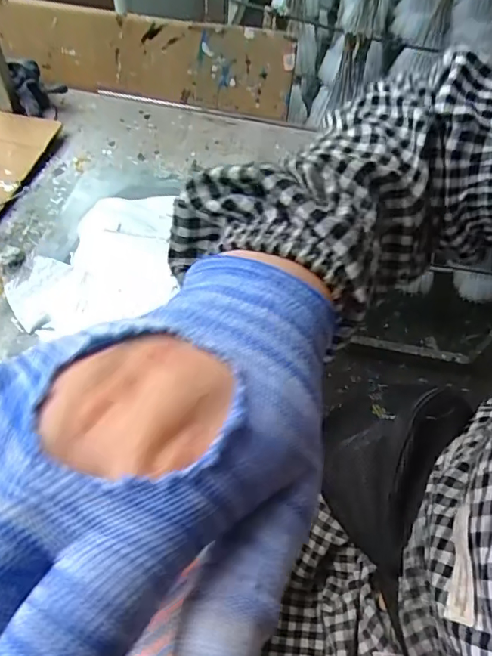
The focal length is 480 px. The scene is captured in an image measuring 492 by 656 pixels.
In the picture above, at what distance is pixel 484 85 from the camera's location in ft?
0.92

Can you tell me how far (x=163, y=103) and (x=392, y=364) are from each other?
863mm

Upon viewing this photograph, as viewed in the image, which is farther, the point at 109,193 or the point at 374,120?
the point at 109,193

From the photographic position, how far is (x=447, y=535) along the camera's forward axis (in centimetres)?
31.8

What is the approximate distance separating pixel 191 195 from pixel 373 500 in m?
0.35

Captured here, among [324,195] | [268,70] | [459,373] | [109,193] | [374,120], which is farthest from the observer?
[459,373]

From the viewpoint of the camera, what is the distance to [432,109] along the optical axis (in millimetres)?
277

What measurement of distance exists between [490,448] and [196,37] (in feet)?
2.13

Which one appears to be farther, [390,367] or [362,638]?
[390,367]

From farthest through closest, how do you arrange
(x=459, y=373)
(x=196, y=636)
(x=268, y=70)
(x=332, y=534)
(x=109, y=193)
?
(x=459, y=373)
(x=268, y=70)
(x=109, y=193)
(x=332, y=534)
(x=196, y=636)

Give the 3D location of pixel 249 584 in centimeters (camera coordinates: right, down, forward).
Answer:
(0.1, 6.3, 11.2)

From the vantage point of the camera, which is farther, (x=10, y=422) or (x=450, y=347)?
(x=450, y=347)

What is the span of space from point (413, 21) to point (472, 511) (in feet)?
4.00

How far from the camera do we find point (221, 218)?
0.23m

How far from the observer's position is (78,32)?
2.324 feet

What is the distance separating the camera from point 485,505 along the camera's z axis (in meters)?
0.25

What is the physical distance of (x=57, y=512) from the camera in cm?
10.2

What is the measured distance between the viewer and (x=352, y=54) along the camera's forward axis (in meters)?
0.86

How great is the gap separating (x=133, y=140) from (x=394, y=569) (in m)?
0.64

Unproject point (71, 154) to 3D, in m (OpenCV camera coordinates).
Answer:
(-0.243, -0.238, 0.681)

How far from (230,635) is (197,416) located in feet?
0.17

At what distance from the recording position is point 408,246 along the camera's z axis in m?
0.27

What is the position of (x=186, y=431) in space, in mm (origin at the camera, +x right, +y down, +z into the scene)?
(-15, 26, 117)
